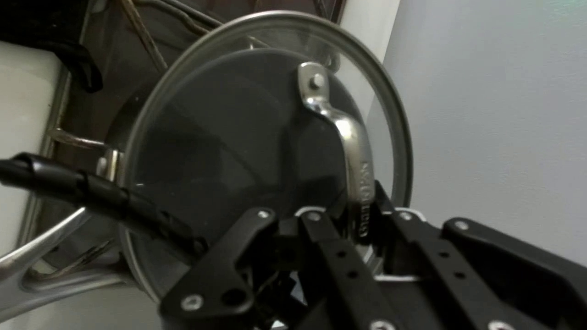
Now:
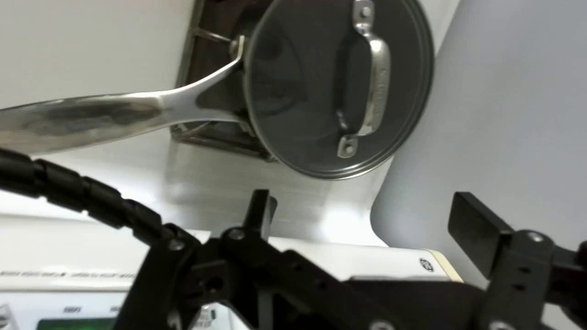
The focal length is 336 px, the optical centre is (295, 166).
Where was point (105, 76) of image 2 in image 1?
out of view
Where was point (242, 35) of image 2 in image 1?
[115, 150]
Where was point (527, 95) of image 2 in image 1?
[464, 174]
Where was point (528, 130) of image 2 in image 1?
[474, 214]
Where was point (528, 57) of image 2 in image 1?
[456, 135]
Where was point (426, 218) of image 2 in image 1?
hidden
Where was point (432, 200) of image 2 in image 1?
hidden
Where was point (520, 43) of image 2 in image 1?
[446, 120]
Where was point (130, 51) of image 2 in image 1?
out of view
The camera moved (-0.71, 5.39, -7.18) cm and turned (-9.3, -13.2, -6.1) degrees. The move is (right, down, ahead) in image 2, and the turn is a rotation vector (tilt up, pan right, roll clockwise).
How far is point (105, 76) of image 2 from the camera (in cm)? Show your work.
Match in image 1: out of view, so can't triangulate
Depth: about 30.5 cm
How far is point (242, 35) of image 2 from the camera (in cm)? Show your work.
Match in image 1: (115, 150)
Lens distortion: small
Corrected for the turn = (115, 150) rotated by (9.3, 13.2, 6.1) degrees = (207, 84)
Shift in y = 84 - 35 = 49 px
Pixels from centre = 84 - 166 = -82 px
Depth = (focal length * move down - pixels from centre * move ahead) / shift = (336 * 5.39 - (-82) * (-7.18)) / 49 = (1811.04 - 588.76) / 49 = 1222.28 / 49 = 24.9 cm
